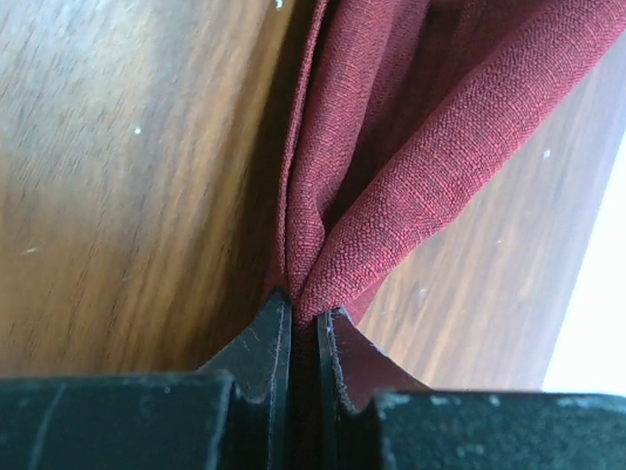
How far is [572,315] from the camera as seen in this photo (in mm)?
488

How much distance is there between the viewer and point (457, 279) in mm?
285

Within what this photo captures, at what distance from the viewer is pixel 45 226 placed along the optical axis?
0.12 metres

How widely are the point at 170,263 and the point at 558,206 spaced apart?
0.36 meters

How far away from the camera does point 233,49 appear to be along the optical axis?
5.72 inches

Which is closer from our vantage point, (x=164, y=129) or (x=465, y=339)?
(x=164, y=129)

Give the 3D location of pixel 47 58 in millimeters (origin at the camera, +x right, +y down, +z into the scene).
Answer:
(-64, -43, 110)

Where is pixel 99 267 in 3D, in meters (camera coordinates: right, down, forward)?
(-0.060, 0.009, 0.128)

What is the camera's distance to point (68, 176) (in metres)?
0.12

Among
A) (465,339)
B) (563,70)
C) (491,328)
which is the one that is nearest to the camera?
(563,70)

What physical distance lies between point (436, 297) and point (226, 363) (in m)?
0.20

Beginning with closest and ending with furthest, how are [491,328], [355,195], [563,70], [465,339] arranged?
[563,70] < [355,195] < [465,339] < [491,328]

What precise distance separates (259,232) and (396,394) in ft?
0.45

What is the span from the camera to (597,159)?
17.63 inches

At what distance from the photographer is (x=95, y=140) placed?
0.12 metres

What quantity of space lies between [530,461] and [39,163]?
121 mm

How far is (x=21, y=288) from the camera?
0.12 metres

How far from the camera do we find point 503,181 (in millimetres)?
305

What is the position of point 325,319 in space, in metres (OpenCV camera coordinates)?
(0.003, 0.021, 0.113)

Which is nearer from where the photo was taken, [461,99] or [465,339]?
[461,99]

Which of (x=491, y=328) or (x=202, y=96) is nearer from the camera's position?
(x=202, y=96)

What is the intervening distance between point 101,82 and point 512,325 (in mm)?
352

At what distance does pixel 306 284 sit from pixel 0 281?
0.08 m
